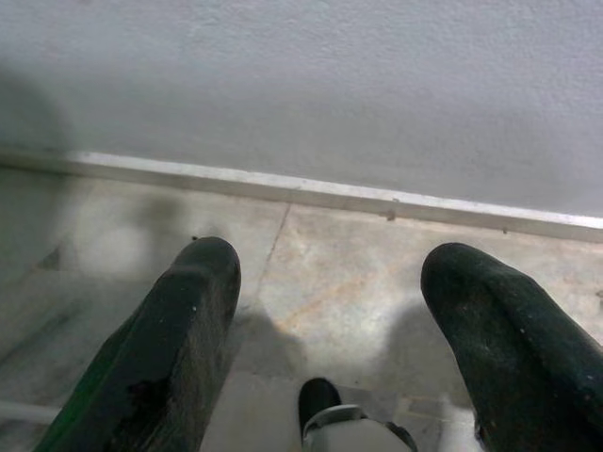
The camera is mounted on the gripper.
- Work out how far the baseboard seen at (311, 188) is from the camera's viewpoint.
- Approximately 60.4 centimetres.
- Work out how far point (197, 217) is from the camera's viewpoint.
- Approximately 69.4 centimetres.
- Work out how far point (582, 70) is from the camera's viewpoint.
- Approximately 26.8 centimetres.
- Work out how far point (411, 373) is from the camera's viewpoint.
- Approximately 61.8 centimetres.
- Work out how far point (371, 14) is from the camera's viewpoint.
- Approximately 24.8 centimetres.
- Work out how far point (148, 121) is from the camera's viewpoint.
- Approximately 45.6 centimetres.
